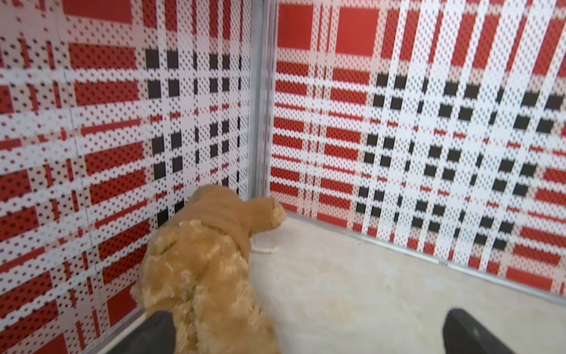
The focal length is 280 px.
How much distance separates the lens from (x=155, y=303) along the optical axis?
0.29 meters

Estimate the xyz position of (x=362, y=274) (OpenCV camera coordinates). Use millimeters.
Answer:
(128, 143, 444)

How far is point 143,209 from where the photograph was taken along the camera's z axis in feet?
1.30

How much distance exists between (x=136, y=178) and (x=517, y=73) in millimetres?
553

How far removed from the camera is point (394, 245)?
0.52 meters

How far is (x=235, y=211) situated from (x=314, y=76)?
0.29 meters

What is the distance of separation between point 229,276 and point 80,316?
202mm

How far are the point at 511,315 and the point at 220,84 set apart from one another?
544mm

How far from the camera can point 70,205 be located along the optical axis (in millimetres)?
313

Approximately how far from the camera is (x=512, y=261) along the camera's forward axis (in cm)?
48.3

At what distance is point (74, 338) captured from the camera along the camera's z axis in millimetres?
355

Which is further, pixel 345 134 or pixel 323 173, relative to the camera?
pixel 323 173

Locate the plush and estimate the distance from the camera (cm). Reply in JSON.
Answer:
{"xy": [205, 286], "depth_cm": 27.8}

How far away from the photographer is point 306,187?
0.61 meters

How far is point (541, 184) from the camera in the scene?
425mm

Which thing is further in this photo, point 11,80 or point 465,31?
point 465,31

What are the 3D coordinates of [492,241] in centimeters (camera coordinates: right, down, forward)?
(38.0, 10.8, 48.8)
